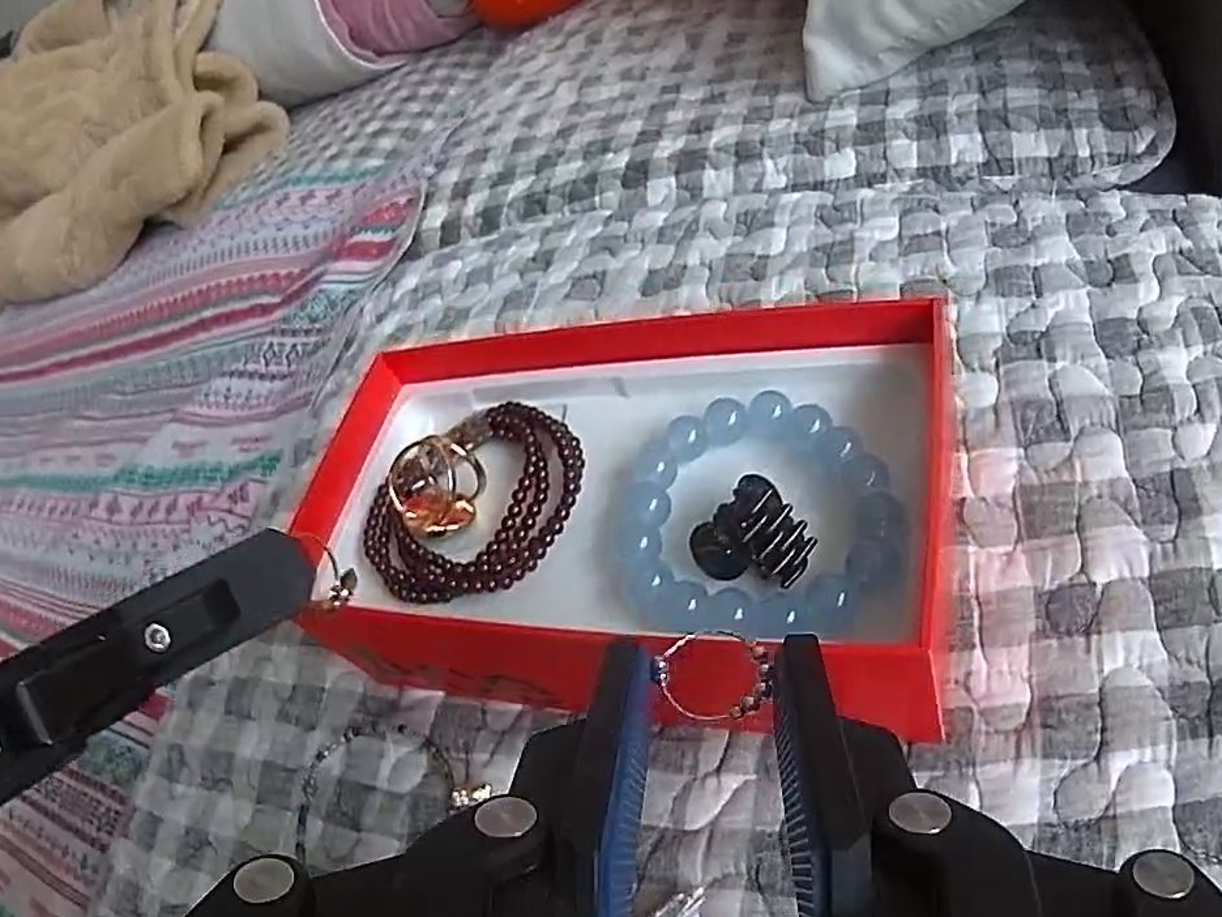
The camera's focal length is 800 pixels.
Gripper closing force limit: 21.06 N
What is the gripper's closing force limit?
The gripper's closing force limit is 21.06 N.
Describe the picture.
A gripper holds a thin beaded ring-shaped piece in front of an open red box of jewelry on a gray and white checked quilted cover.
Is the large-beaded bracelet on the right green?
No, it's pale blue.
Grasp planning: width of the object at <753, 542>?
0.024m
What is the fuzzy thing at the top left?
It is a crumpled piece of beige, fluffy fabric, like a blanket.
